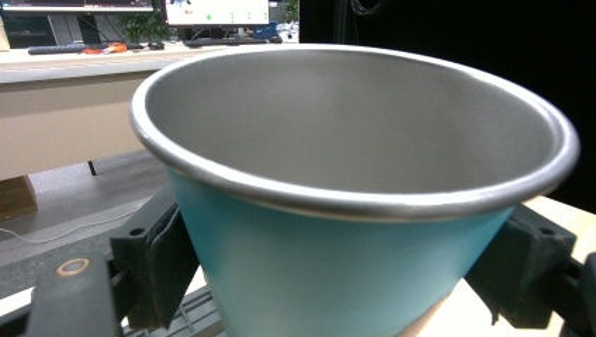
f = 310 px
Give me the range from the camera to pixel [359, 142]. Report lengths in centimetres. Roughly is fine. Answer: About 13 centimeters.
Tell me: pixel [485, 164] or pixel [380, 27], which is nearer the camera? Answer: Pixel [485, 164] sits closer.
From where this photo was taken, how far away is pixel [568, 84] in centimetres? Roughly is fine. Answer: 79 centimeters, roughly.
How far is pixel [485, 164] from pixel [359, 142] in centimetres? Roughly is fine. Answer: Somewhere around 5 centimeters.
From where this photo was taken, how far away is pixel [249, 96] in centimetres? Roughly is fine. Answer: 10 centimeters, roughly.
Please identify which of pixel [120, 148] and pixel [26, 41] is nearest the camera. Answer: Pixel [120, 148], by the look of it.
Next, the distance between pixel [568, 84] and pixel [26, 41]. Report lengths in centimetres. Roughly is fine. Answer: roughly 413 centimeters
